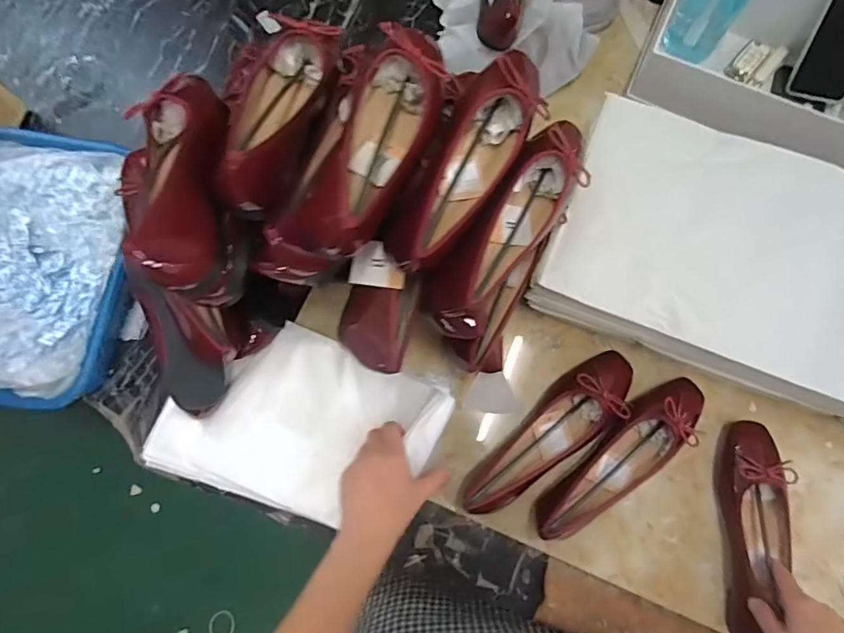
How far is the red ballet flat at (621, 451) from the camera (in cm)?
60.7
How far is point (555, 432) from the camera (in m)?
0.588
